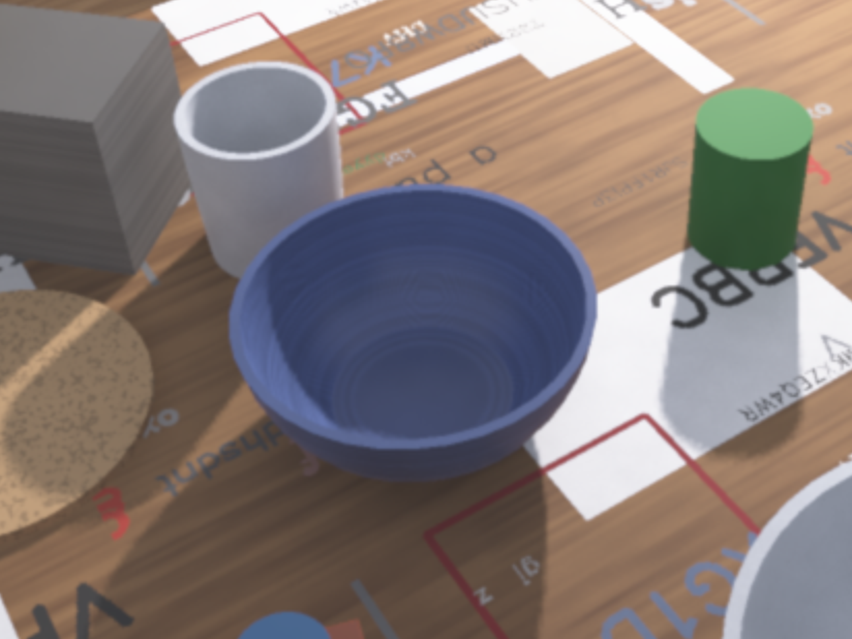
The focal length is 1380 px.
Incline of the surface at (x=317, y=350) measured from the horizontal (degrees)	47
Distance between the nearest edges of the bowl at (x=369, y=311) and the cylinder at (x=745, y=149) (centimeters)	5.7
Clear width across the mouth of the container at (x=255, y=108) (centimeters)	4.5
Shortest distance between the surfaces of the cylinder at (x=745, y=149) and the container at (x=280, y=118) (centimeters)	11.4
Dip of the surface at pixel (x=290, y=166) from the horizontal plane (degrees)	89
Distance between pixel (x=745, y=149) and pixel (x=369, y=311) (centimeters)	12.7
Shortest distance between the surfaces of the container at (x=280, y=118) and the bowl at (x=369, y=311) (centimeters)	1.6
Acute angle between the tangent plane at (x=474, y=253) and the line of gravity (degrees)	27
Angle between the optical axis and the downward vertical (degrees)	44
